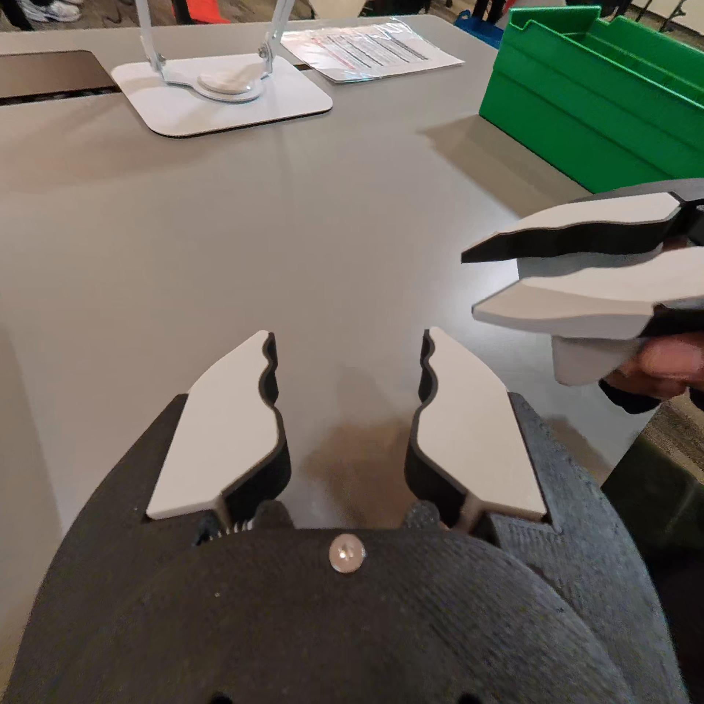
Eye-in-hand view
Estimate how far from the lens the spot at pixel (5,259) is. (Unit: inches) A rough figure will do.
8
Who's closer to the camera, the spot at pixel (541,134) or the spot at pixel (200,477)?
spot at pixel (200,477)
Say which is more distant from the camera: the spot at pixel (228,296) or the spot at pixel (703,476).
spot at pixel (703,476)
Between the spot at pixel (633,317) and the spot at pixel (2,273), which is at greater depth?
spot at pixel (2,273)
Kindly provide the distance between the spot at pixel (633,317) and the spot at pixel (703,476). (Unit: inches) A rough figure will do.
57
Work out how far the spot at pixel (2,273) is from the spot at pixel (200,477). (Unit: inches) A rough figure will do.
10
